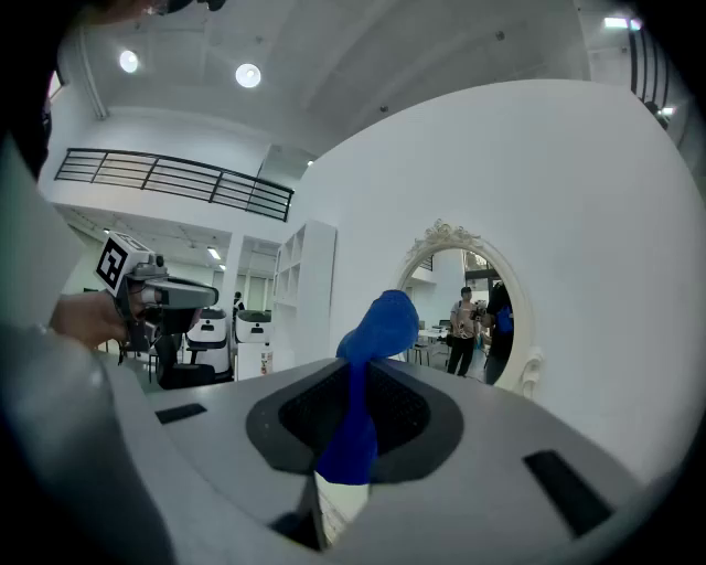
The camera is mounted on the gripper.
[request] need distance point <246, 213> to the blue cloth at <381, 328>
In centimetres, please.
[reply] 373.0 cm
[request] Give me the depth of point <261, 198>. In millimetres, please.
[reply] 3124 mm
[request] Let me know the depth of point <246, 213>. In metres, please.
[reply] 2.828 m
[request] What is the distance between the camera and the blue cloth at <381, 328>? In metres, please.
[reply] 0.109 m
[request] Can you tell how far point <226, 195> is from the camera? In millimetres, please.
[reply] 2699 mm
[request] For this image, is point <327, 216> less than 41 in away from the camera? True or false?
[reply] false
